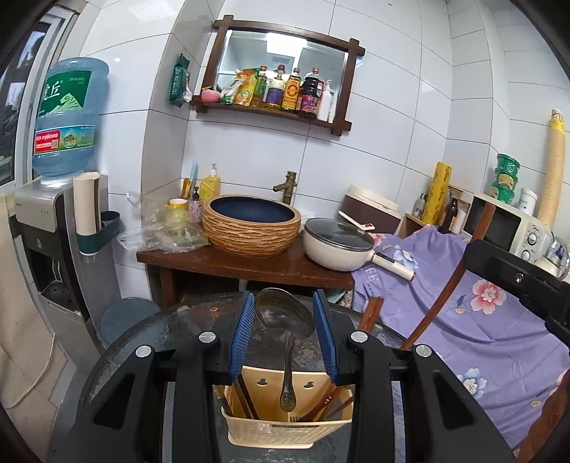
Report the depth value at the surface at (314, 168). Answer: 41.5 inches
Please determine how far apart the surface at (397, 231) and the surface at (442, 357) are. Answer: 34.1 inches
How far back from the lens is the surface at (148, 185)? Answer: 26.4 inches
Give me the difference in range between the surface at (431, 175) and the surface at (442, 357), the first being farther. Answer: 22.6 inches
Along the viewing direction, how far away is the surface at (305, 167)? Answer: 41.3 inches
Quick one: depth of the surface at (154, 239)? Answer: 26.9 inches
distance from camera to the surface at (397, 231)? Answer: 49.4 inches
